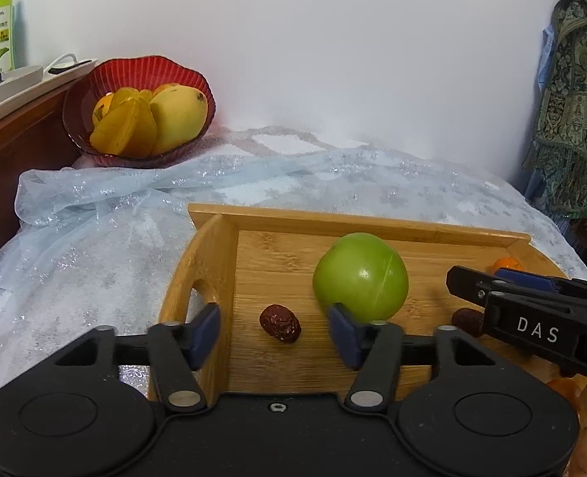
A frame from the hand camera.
**Question:** Seen from the camera, which is farther off, the green apple at (360, 277) or the silvery tablecloth at (83, 258)?
**Answer:** The silvery tablecloth

**Question:** The spot at (74, 259) closer than 100 mm to the lens?
**Answer:** No

**Question:** How far does the spot at (57, 137) lie from the point of view of this shot (millimeters)?
**Answer:** 320 mm

**Question:** Which of the two, the spot at (335, 181) or the spot at (60, 176), is further from the camera?
**Answer:** The spot at (335, 181)

**Question:** Can you estimate how far the green apple at (360, 277) is from the silvery tablecloth at (83, 258) (millimeters)?
**Answer:** 219 mm

**Question:** quick check: the spot at (376, 376) or the spot at (75, 93) closer to cam?
**Answer:** The spot at (376, 376)

**Question:** How far into the scene is the spot at (268, 275), counting from the camera (millimeters)?
**Answer:** 227 mm

